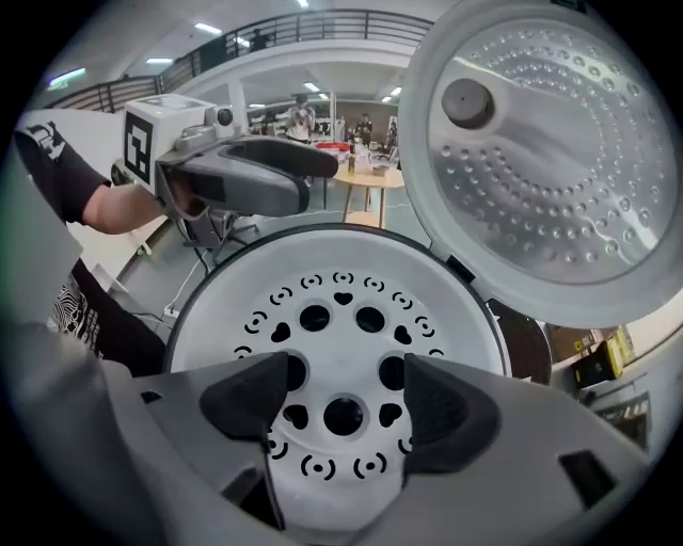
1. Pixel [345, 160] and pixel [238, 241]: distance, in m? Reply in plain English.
Pixel [345, 160] and pixel [238, 241] sit about 1.674 metres from each other.
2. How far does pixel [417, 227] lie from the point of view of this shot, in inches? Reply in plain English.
Seen from the camera, pixel [417, 227] lies at a depth of 85.0 inches.
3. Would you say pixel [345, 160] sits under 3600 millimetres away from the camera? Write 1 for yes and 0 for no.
1
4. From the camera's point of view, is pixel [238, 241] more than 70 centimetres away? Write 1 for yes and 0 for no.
1
